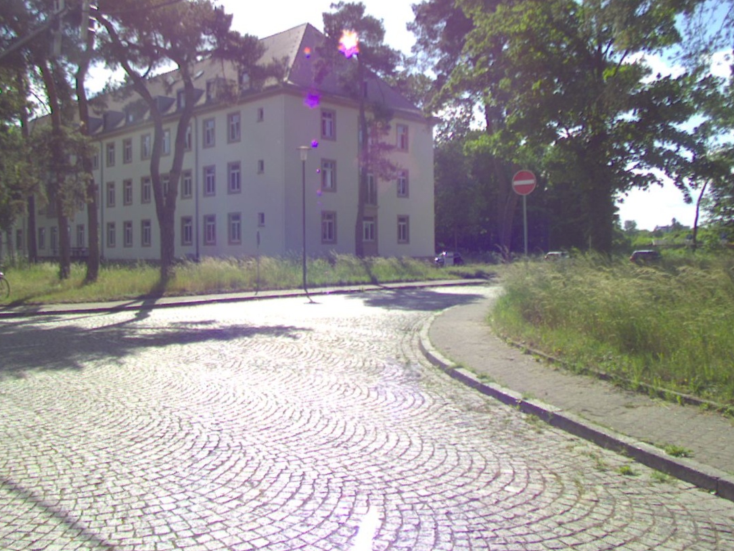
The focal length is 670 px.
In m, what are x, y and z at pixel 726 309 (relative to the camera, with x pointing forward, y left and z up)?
(8.10, -4.10, -0.36)

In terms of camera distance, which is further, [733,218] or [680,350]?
[733,218]

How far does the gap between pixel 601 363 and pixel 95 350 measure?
7610mm

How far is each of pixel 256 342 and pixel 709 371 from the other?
7.27m

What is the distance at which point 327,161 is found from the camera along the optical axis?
46.3 meters

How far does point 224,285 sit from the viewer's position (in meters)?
24.4

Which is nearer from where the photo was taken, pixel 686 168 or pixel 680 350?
pixel 680 350

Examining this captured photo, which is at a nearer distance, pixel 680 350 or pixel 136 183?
pixel 680 350

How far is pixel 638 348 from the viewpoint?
8342 millimetres

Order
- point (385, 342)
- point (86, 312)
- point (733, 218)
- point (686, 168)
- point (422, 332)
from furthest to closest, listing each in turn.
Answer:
point (733, 218), point (686, 168), point (86, 312), point (422, 332), point (385, 342)

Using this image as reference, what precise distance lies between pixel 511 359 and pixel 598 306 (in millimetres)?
1384

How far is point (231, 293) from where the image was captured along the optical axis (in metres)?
23.9

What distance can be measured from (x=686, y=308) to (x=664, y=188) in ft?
41.5

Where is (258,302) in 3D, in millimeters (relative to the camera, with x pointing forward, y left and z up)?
(22256, 3629, -884)

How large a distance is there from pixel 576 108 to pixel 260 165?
1203 inches

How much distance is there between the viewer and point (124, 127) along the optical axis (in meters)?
57.9

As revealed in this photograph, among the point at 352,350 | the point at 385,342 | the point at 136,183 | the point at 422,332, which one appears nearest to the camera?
the point at 352,350

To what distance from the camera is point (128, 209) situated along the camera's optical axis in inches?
2215

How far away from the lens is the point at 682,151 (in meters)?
20.6

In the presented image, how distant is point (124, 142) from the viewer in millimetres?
56462

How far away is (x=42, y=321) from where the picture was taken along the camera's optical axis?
16.0 m

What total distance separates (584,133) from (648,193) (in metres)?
4.15

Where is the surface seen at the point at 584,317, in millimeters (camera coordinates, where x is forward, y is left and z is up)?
(9521, -2948, -550)
